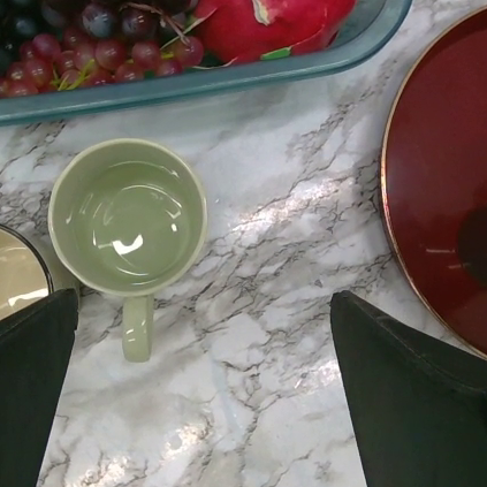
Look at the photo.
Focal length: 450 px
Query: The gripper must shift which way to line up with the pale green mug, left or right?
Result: left
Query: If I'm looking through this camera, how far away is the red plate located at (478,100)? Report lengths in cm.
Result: 36 cm
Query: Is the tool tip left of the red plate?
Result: yes
